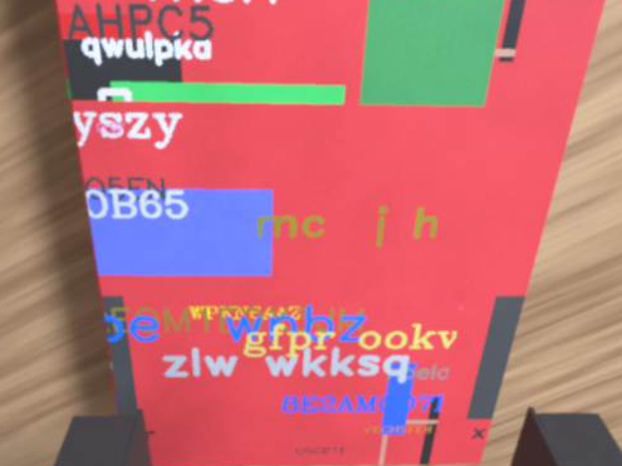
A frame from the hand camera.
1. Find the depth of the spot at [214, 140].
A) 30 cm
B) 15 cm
B
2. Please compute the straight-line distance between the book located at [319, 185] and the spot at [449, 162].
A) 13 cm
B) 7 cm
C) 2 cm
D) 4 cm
D
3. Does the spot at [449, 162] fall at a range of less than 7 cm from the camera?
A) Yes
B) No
B
